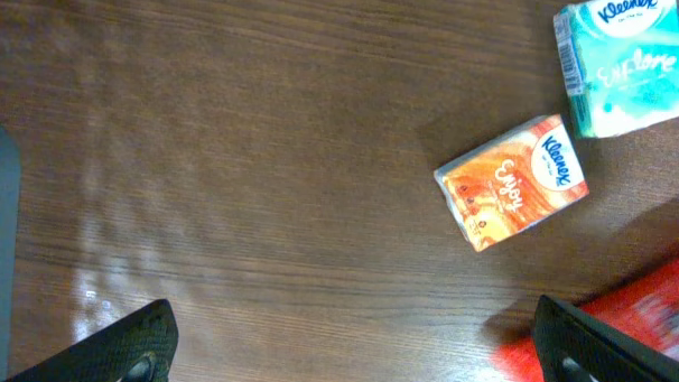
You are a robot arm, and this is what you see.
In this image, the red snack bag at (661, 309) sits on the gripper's right.
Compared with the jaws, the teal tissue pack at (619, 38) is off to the right.
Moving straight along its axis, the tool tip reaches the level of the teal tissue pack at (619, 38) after 13.9 cm.
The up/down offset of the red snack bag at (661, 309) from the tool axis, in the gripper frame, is 10.0 cm down.
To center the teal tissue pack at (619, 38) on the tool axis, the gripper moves 14.1 cm to the right and 6.0 cm up.
